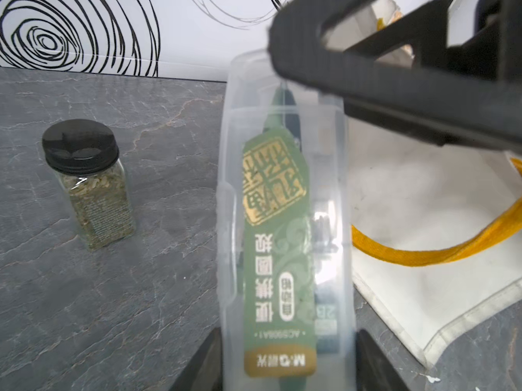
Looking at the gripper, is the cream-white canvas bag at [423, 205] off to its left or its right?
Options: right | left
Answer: right
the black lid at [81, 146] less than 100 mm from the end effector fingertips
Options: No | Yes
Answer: No
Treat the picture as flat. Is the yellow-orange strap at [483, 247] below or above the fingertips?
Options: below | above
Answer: above
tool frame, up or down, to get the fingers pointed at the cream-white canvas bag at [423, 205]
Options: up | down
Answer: down
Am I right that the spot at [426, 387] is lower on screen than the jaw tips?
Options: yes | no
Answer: yes
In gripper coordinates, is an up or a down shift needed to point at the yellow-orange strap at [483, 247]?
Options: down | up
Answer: down
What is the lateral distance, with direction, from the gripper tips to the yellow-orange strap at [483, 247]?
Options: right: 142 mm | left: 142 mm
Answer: right: 142 mm
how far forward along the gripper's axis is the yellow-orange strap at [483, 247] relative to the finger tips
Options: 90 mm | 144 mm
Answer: 90 mm
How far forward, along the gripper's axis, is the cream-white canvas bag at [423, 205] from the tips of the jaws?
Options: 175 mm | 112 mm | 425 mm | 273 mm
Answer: 175 mm
